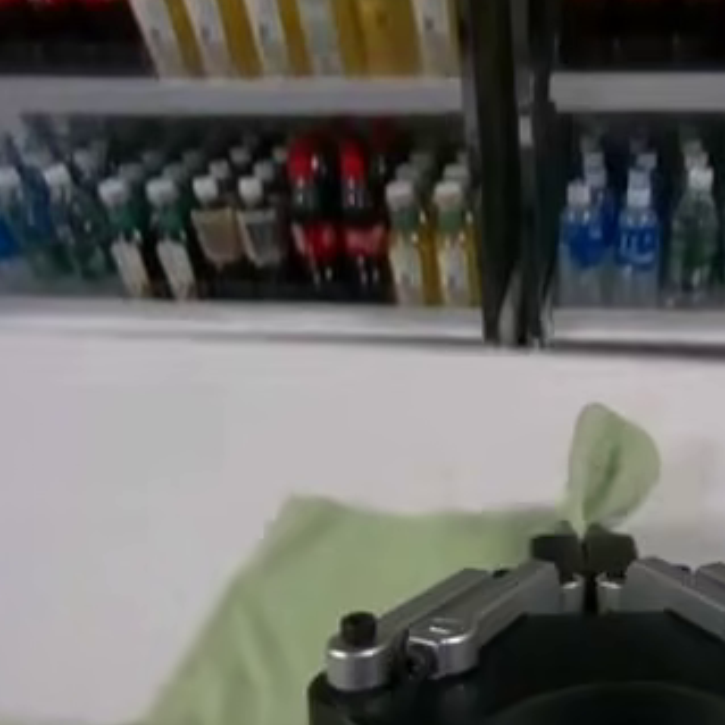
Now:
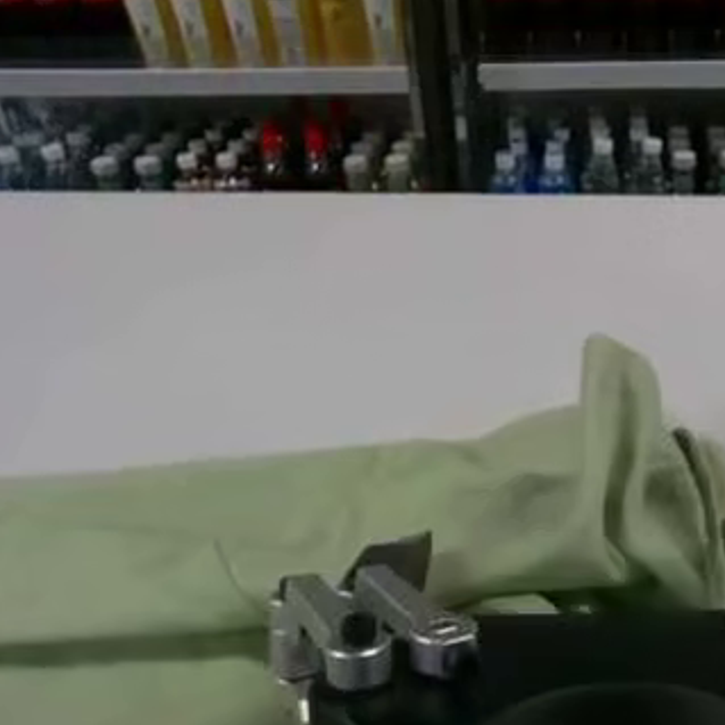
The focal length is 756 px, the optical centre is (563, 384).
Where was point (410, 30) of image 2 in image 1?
[467, 35]
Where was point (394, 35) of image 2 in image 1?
[448, 41]
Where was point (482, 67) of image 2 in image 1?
[555, 79]
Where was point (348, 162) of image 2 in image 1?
[392, 192]
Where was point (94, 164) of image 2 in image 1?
[102, 191]
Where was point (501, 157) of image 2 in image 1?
[574, 189]
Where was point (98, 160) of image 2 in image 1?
[108, 186]
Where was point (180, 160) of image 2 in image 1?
[198, 187]
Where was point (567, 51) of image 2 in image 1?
[661, 61]
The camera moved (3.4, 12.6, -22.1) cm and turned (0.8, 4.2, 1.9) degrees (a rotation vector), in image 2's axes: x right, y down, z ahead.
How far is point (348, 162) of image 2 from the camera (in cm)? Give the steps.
Same point in image 1: (392, 192)
Lens distortion: small
Without the rotation = (392, 192) rotated by (-0.8, -4.2, -1.9) degrees = (327, 206)
Disparity in y = 206 - 162 = 44 px
Pixels from centre = 206 - 384 = -178 px
Depth = (focal length * move down - pixels from centre * move ahead) / disparity = (756 * 12.6 - (-178) * (-22.1)) / 44 = (9525.6 - 3933.8) / 44 = 5591.8 / 44 = 127.1 cm
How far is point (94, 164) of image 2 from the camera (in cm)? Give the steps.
Same point in image 1: (102, 191)
Lens distortion: small
Without the rotation = (102, 191) rotated by (-0.8, -4.2, -1.9) degrees = (18, 210)
Disparity in x = 18 - 94 = -76 px
Pixels from centre = 18 - 563 = -545 px
Depth = (focal length * move right - pixels from centre * move ahead) / disparity = (756 * 3.4 - (-545) * (-22.1)) / (-76) = (2570.4 - 12044.5) / (-76) = -9474.1 / (-76) = 124.7 cm
